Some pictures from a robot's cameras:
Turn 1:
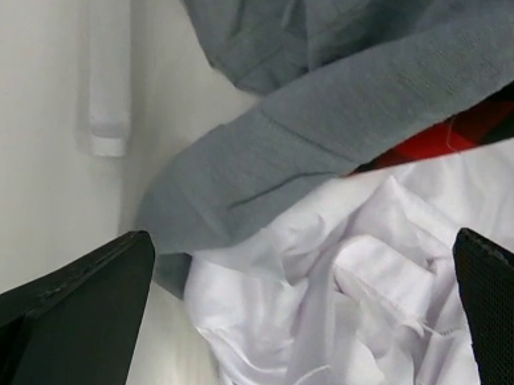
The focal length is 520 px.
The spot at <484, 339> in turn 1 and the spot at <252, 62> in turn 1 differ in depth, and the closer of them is the spot at <484, 339> in turn 1.
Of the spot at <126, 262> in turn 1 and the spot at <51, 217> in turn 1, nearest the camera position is the spot at <126, 262> in turn 1.
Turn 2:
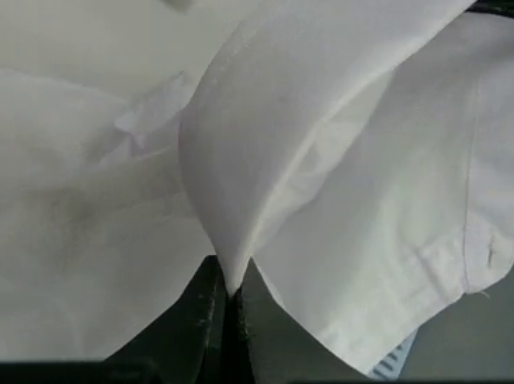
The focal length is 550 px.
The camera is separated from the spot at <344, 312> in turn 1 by 32.4 cm.
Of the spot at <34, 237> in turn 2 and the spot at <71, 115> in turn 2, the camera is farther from the spot at <71, 115> in turn 2.
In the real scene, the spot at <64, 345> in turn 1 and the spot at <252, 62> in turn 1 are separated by 34.1 cm, point to point.
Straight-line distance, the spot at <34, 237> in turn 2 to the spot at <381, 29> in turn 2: 29.6 cm.
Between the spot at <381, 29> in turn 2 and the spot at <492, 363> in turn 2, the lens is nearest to the spot at <381, 29> in turn 2.
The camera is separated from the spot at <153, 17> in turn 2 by 51.4 cm.
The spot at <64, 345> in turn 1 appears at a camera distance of 10.0 cm.
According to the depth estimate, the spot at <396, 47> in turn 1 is 17.2 cm from the camera.
